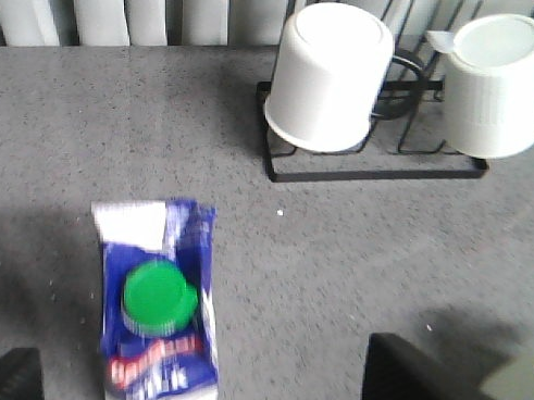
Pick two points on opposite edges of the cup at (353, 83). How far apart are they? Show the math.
True size ≈ 12.6 cm
Edges: (276, 64), (418, 99)
Size in pixels = √((418 − 276)² + (99 − 64)²) = 146 px
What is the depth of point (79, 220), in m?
0.500
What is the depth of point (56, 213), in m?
0.501
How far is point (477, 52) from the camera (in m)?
0.435
